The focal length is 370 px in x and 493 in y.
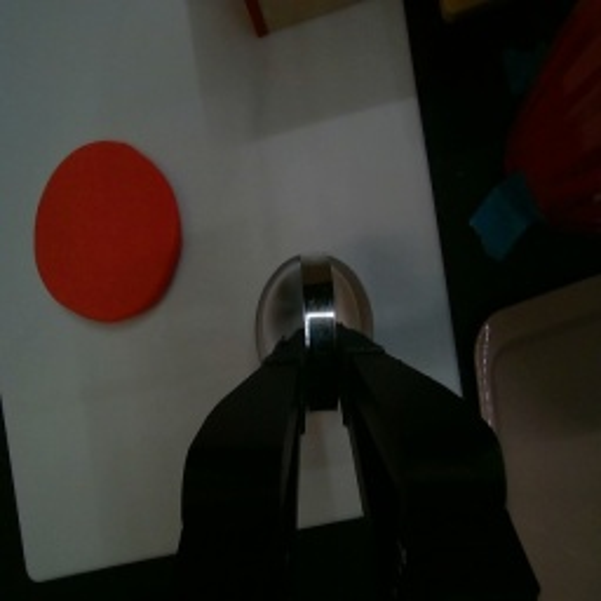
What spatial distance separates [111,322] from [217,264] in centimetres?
6.6

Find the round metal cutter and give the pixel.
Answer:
(311, 299)

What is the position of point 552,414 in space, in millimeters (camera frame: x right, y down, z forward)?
(141, 47, 201)

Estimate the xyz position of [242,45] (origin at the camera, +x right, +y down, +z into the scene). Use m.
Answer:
(-0.031, -0.108, 0.206)

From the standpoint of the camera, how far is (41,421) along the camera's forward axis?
8.57 inches

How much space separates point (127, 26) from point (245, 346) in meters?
0.155

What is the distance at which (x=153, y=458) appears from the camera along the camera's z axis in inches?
8.37

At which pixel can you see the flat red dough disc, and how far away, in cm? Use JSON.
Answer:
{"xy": [109, 228], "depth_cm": 20.8}

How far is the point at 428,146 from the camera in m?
0.201

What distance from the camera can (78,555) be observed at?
21.8 centimetres

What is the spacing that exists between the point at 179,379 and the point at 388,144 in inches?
6.03

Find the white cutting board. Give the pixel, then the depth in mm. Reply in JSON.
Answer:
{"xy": [142, 437], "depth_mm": 213}

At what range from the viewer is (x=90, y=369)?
0.215 meters

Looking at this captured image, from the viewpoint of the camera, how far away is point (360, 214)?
202 mm

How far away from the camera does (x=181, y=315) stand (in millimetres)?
210

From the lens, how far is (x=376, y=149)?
0.200 metres

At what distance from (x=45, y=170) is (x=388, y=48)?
0.670 feet
